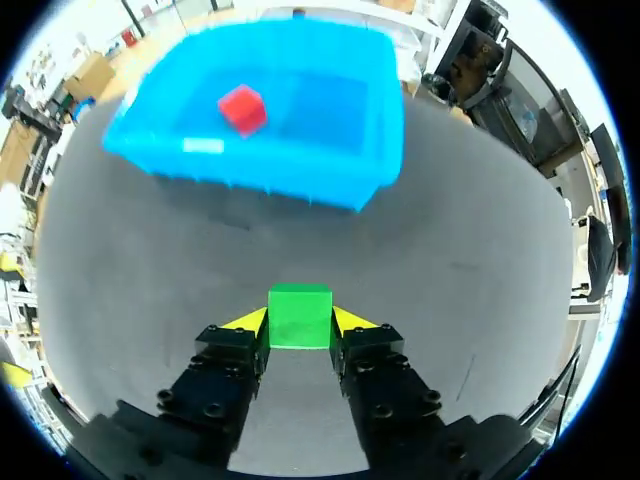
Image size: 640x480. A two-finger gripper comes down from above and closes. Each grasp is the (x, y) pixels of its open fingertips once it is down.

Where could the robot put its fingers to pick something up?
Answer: [[222, 136], [269, 103]]

